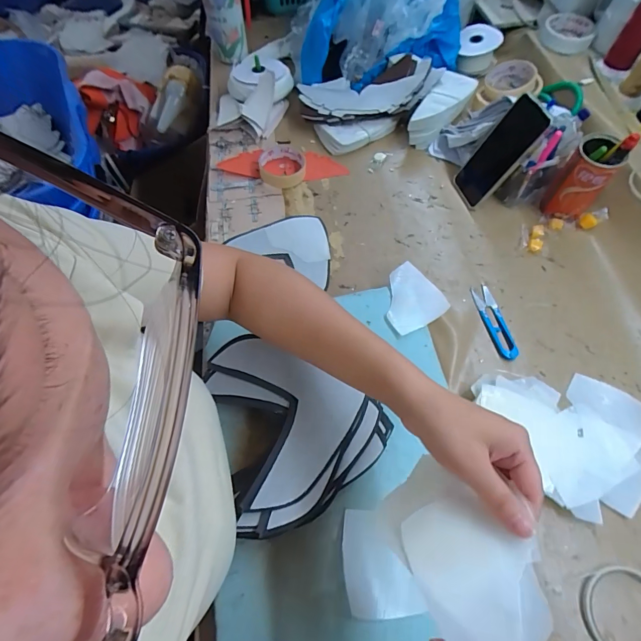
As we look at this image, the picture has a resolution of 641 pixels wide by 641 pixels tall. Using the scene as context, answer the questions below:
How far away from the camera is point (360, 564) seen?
384 mm

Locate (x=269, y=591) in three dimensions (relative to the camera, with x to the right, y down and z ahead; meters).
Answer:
(-0.051, 0.272, 0.379)

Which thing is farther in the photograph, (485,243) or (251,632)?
(485,243)

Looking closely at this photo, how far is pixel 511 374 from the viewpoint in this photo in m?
0.499

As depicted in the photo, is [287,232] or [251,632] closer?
[251,632]

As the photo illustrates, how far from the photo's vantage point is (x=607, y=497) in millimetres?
423

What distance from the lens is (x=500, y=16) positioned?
0.783 metres

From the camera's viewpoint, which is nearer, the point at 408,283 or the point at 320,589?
the point at 320,589

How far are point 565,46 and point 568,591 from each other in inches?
33.48

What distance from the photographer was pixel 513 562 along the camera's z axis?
0.253 meters

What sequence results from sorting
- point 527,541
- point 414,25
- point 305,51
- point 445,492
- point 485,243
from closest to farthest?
point 527,541
point 445,492
point 485,243
point 414,25
point 305,51

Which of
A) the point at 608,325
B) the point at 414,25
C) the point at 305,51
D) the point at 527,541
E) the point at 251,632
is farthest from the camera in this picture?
the point at 305,51

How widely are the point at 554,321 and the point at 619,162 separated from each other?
0.228 metres

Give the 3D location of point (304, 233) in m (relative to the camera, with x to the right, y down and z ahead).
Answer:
(-0.027, -0.144, 0.621)

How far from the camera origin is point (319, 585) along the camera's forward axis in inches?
14.91

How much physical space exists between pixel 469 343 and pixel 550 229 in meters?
0.246

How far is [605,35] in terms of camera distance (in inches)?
25.75

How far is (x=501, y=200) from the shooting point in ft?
2.068

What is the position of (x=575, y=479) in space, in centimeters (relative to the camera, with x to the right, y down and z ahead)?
(29.1, 18.1, 42.9)

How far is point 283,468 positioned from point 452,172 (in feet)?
1.846

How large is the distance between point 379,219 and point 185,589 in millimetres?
555

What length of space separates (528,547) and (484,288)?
1.262 feet

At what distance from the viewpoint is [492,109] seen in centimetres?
61.0
